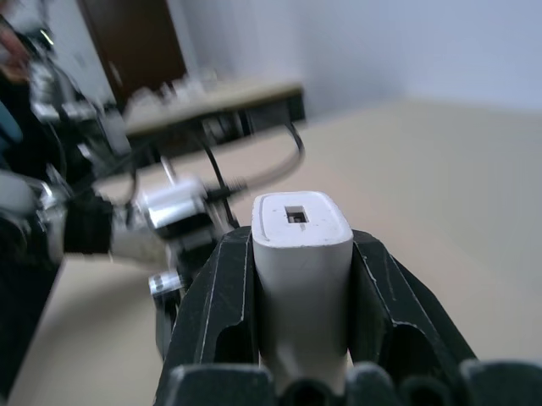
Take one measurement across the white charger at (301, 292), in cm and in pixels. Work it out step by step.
True size ≈ 1.9 cm
Endpoints: (259, 292), (348, 292)
Size in pixels = 348 − 259 = 89 px
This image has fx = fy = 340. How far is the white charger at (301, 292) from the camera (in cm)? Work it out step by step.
Distance = focal length × true size ÷ size in pixels = 340 × 1.9 ÷ 89 = 7.3 cm
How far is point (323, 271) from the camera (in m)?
0.068
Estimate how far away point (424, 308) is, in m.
0.061
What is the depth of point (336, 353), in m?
0.076
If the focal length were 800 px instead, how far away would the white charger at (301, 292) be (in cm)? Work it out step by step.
Distance = focal length × true size ÷ size in pixels = 800 × 1.9 ÷ 89 = 17.1 cm
